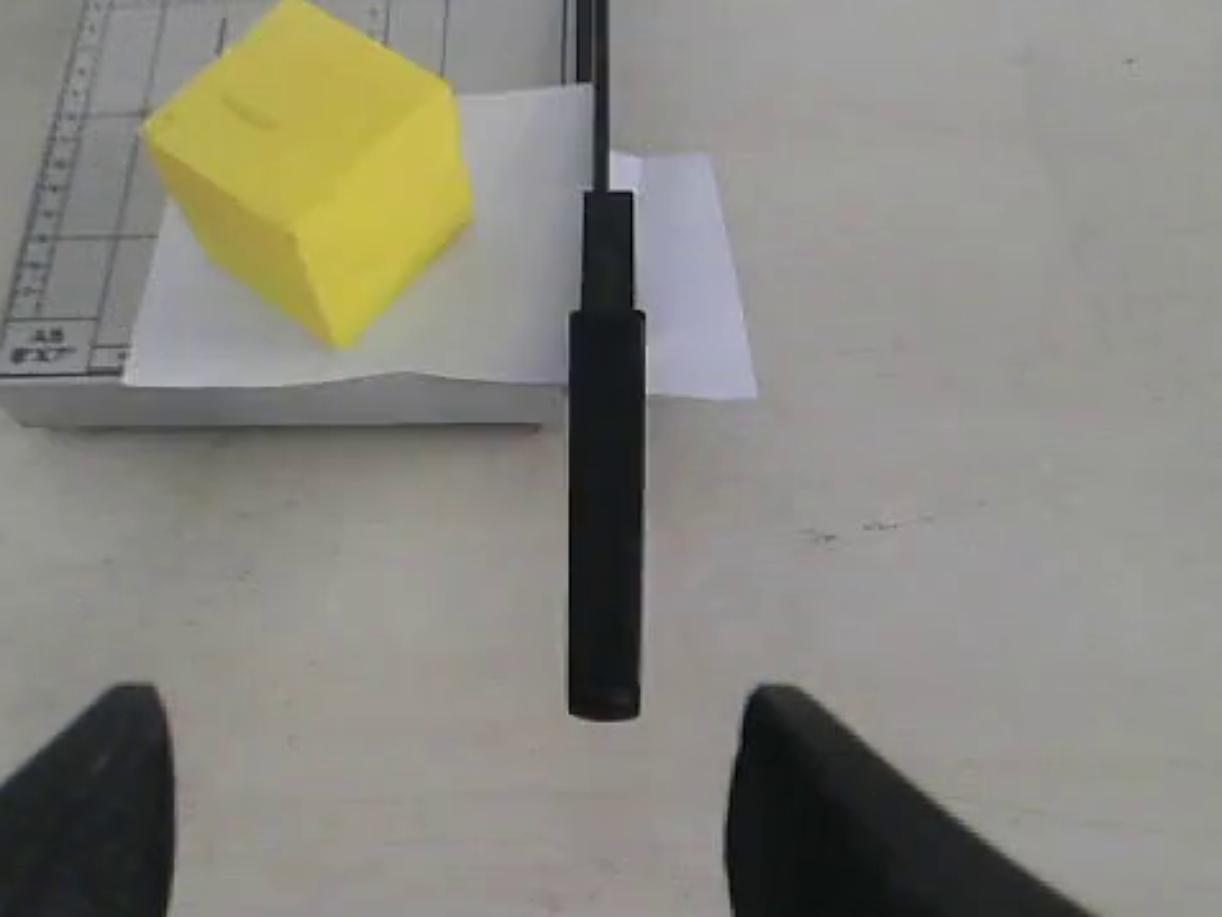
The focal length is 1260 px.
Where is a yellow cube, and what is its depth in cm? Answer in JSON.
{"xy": [308, 162], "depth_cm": 32.8}
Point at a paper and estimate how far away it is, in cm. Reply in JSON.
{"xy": [485, 311], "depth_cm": 37.0}
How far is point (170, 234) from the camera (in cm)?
39.9
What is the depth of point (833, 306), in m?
0.398
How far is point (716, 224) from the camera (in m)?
0.396
